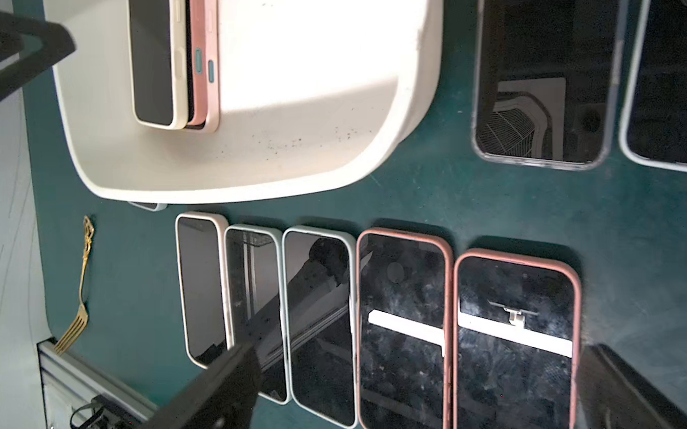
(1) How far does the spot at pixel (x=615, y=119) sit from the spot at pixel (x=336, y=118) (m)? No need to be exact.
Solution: 0.19
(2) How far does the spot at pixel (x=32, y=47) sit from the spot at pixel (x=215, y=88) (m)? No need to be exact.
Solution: 0.13
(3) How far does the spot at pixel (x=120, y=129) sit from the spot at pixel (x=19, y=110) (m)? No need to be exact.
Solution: 0.42
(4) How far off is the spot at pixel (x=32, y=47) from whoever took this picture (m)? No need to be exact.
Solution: 0.22
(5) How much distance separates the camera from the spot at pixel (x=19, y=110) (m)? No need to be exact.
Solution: 0.64
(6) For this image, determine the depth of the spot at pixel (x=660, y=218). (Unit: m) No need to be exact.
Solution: 0.15
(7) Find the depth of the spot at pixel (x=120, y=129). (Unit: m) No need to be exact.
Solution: 0.36
